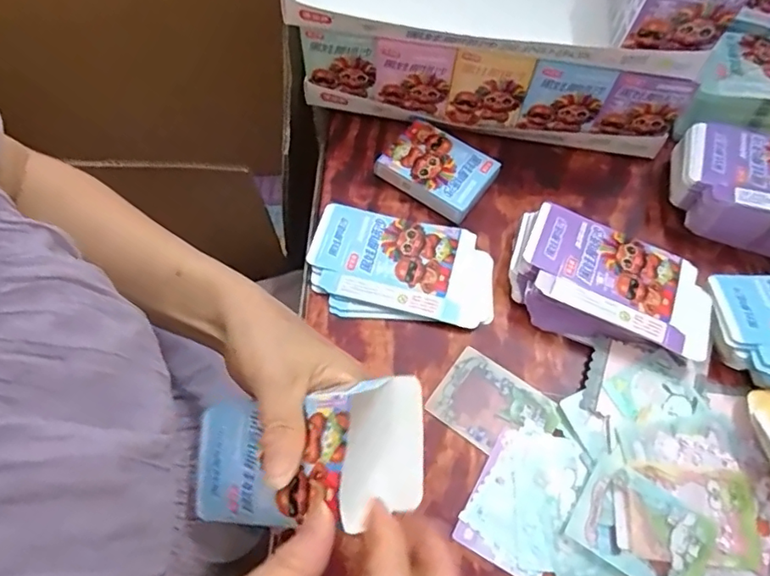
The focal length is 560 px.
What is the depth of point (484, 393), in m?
0.42
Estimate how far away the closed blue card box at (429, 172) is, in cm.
50.9
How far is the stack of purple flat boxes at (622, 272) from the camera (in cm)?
44.8
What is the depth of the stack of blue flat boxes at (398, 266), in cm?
47.1
